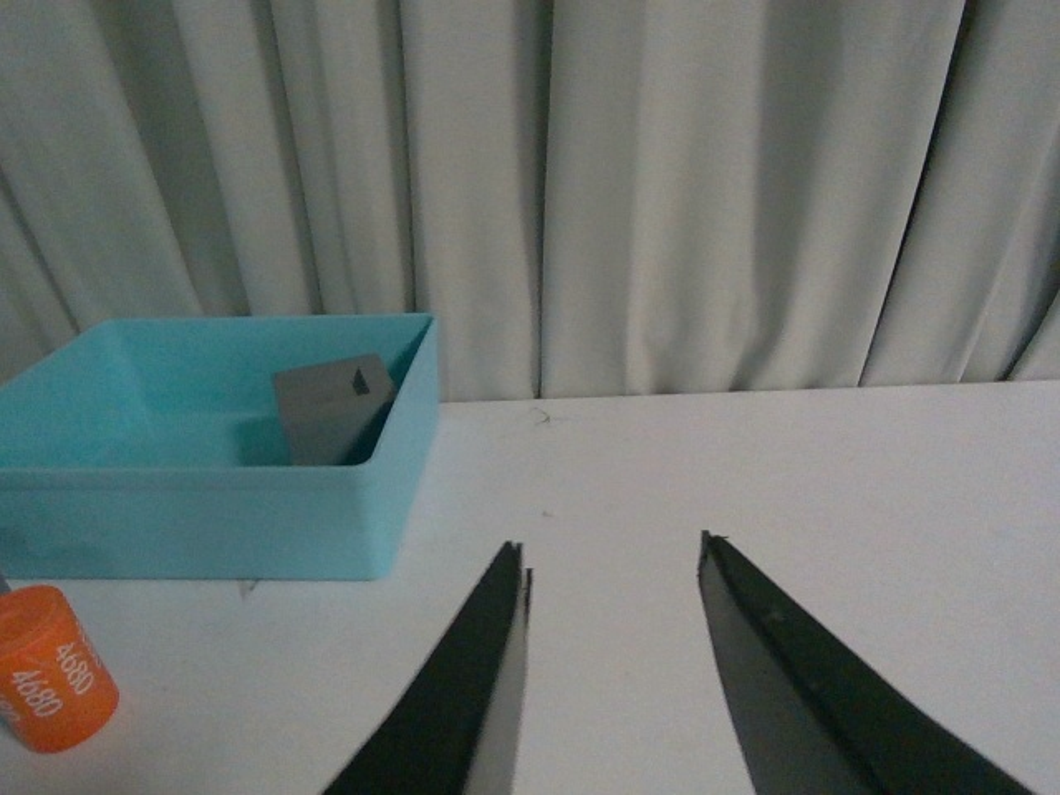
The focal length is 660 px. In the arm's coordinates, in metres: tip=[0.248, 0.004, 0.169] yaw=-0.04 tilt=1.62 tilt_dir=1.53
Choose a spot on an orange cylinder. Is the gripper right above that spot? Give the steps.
Orange cylinder: pixel (50, 668)
Going straight down, the gripper lands: below the picture
Offset right in the picture: about -0.256 m
Offset up in the picture: about 0.149 m
Picture right, in the arm's axes = (cos(yaw), sin(yaw)) = (cos(-0.04), sin(-0.04)) = (0.999, -0.040)
Picture up, in the arm's axes = (-sin(yaw), cos(yaw)) = (0.040, 0.999)
Move = offset right * picture right + offset up * picture up = -0.256 * (0.999, -0.040) + 0.149 * (0.040, 0.999) = (-0.250, 0.159) m
Goal = tip + move = (0.248, 0.004) + (-0.250, 0.159) = (-0.002, 0.163) m
Distance to move = sqrt((-0.250)^2 + 0.159^2) = 0.296 m
Lined up (within 0.02 m)? 0.296 >= 0.02, so no
